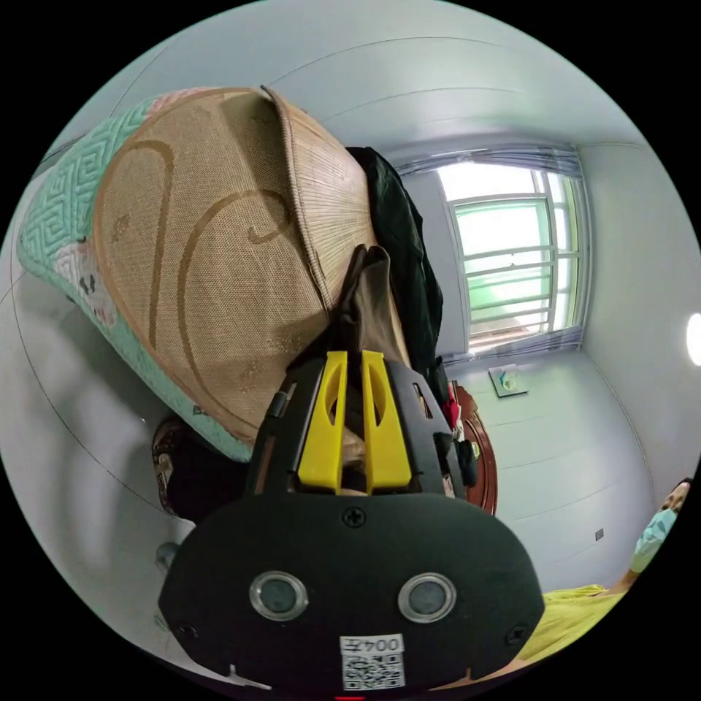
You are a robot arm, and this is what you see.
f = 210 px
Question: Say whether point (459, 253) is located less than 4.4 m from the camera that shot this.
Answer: yes

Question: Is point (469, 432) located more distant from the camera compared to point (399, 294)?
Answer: yes

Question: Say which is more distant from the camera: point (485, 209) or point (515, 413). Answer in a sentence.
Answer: Point (515, 413), it's more distant.

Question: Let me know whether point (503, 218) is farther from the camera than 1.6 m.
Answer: yes

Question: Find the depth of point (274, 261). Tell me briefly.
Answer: Approximately 0.17 m.

